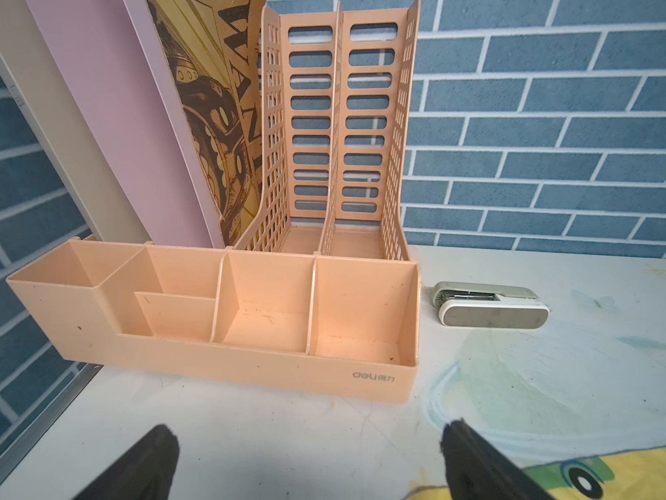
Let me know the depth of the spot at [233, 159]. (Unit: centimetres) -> 31 centimetres.
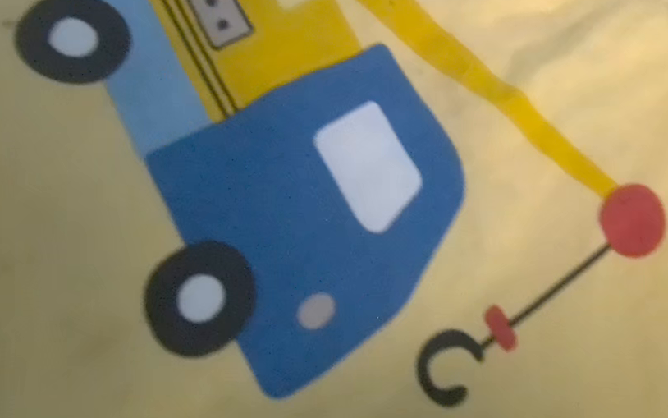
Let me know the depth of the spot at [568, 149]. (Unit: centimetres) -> 11 centimetres.
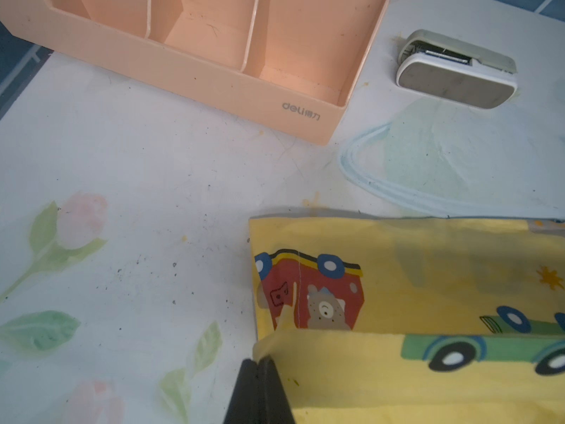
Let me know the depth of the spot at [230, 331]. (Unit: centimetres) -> 17 centimetres.
